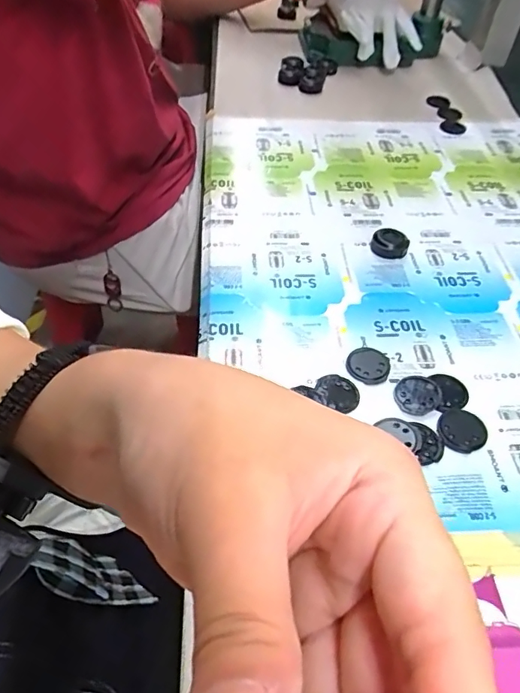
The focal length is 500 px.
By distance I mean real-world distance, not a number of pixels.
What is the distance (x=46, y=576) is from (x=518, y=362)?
347mm

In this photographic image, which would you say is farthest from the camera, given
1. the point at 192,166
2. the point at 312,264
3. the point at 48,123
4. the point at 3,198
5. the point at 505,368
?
the point at 192,166

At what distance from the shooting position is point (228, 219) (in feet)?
1.498

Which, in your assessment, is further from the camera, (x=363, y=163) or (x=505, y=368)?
(x=363, y=163)

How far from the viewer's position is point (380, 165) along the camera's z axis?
522mm

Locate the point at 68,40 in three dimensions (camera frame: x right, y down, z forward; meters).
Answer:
(-0.198, -0.316, 0.519)

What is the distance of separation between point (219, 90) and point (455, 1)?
706mm

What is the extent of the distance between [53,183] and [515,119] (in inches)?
22.72

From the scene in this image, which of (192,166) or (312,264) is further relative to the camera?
(192,166)

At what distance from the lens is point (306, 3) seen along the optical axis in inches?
31.55

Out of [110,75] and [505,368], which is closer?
[505,368]

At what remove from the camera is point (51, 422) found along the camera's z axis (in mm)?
157

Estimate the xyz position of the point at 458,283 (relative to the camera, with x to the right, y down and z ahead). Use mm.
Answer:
(161, -51, 409)

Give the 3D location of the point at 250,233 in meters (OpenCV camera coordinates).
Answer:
(-0.008, -0.099, 0.442)

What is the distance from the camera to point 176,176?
28.03 inches

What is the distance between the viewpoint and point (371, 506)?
10.1cm

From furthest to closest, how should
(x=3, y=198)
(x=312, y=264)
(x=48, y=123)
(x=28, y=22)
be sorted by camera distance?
1. (x=3, y=198)
2. (x=48, y=123)
3. (x=28, y=22)
4. (x=312, y=264)

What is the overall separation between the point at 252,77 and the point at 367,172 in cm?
26.2

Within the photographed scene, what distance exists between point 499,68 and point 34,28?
598 mm

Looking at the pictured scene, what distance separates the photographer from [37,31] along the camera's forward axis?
519 mm

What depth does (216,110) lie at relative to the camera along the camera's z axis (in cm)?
59.1

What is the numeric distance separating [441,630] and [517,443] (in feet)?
0.868

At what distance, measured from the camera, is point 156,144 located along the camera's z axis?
2.181 feet
